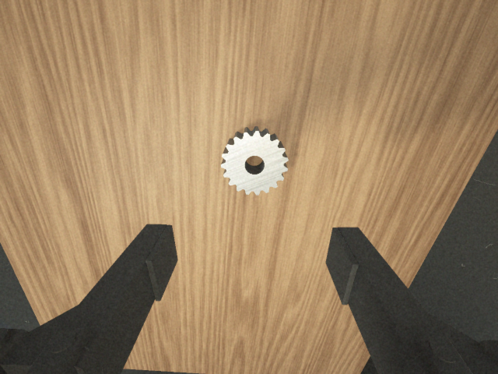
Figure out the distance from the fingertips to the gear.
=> about 3.2 inches
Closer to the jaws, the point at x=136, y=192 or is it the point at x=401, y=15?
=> the point at x=136, y=192
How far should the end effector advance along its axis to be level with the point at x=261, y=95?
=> about 3.9 inches
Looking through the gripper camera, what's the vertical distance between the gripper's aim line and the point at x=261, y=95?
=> 2.1 inches up
